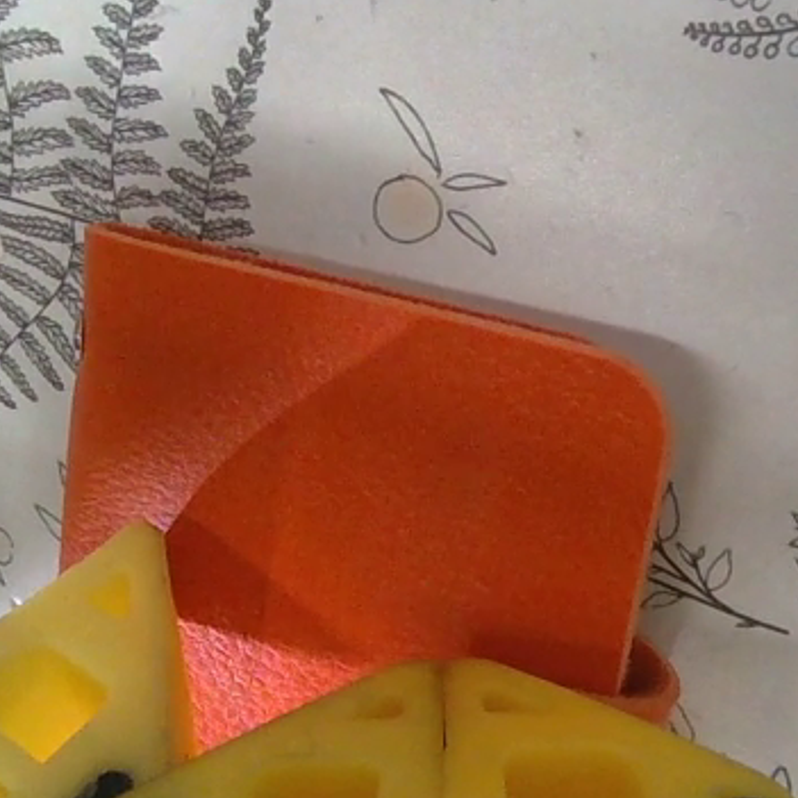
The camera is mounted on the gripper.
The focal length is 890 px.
the holder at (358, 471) distance from fingertips ... 1.0 inches
